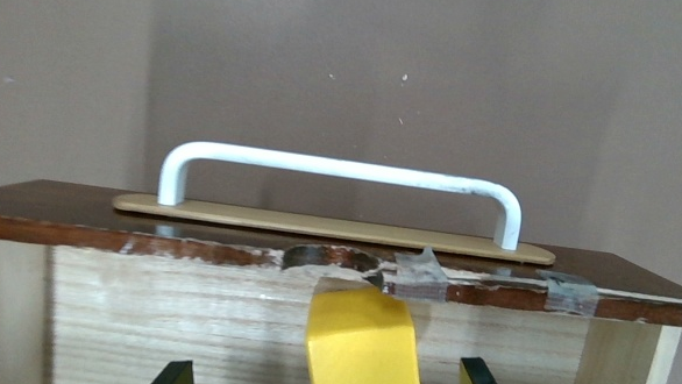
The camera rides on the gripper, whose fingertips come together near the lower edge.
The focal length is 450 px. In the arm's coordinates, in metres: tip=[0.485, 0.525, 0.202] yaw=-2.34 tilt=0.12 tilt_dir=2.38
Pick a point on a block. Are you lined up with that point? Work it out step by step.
Block: pixel (362, 362)
Spot straight below the gripper: (332, 312)
Gap right in the image: about 0.013 m
Gap up in the image: about -0.018 m
Image right, in the arm's axes = (cos(yaw), sin(yaw)) = (cos(-2.34), sin(-2.34)) = (-0.696, -0.718)
Image up, in the arm's axes = (-sin(yaw), cos(yaw)) = (0.718, -0.696)
Move = gap right * image right + gap up * image up = 0.013 * (-0.696, -0.718) + (-0.018) * (0.718, -0.696) = (-0.022, 0.003) m
Target = tip + move = (0.485, 0.525) + (-0.022, 0.003) = (0.463, 0.528) m
Distance to move = sqrt((-0.022)^2 + 0.003^2) = 0.022 m
Lined up (within 0.02 m)? 0.022 >= 0.02, so no
